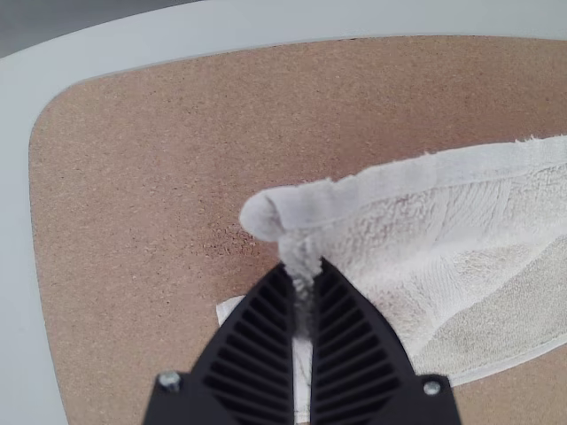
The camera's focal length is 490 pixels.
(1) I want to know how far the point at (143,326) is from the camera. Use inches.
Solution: Roughly 10.0 in
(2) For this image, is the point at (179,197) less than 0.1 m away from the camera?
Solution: Nope
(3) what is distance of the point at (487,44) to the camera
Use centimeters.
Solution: Roughly 30.7 cm
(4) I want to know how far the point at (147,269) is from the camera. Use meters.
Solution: Roughly 0.259 m
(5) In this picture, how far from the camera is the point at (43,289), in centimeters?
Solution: Roughly 25.0 cm
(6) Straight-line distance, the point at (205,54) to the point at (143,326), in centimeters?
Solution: Roughly 16.8 cm
